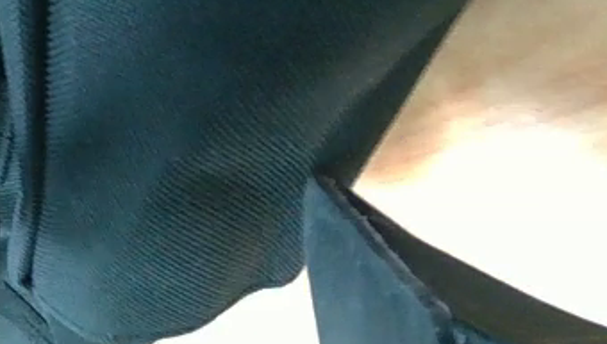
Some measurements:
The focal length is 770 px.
distance camera to point x=9, y=264 - 15.9 cm
point x=379, y=120/point x=382, y=253 farther from lens - Point x=379, y=120
camera-to-point x=95, y=34 distance - 10.7 cm
point x=195, y=289 depth estimate - 14.5 cm
range to point x=322, y=321 - 13.7 cm
